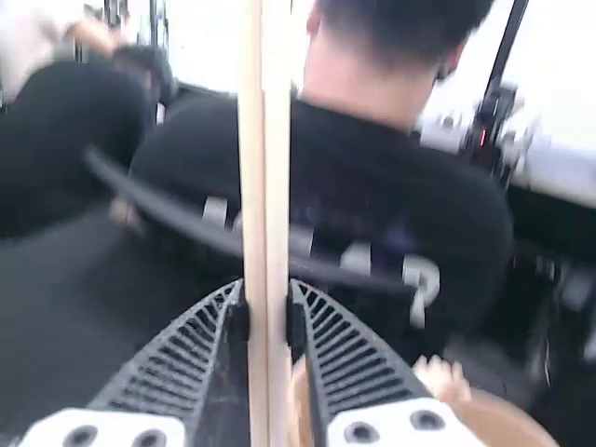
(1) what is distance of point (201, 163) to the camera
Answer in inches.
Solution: ~20.2 in
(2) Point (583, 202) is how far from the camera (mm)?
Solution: ~1320 mm
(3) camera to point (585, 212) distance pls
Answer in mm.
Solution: ~1336 mm
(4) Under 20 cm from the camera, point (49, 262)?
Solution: no
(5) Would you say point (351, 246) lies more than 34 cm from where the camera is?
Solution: yes
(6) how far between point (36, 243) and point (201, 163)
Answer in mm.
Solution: ~247 mm
